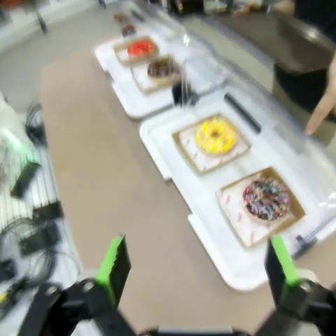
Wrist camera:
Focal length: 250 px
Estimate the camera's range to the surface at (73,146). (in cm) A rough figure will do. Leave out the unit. 65
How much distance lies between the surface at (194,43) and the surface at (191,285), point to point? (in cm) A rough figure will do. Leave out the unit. 52
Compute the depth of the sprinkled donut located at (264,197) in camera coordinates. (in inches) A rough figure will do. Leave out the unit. 18
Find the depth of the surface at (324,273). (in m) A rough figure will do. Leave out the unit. 0.40
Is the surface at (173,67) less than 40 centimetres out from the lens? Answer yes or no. No
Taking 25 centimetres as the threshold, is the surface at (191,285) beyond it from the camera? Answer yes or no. Yes
